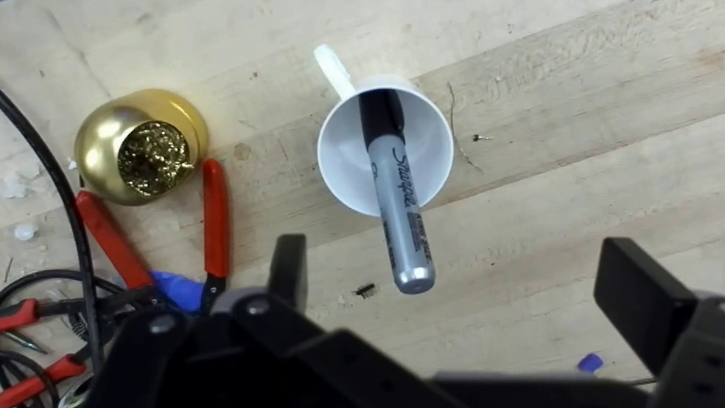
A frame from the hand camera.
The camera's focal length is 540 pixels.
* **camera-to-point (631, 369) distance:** 43 cm.
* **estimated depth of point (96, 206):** 38 cm.
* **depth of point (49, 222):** 40 cm.
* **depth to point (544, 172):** 38 cm.
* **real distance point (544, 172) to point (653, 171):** 7 cm.
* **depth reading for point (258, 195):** 39 cm.
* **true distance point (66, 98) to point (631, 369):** 47 cm.
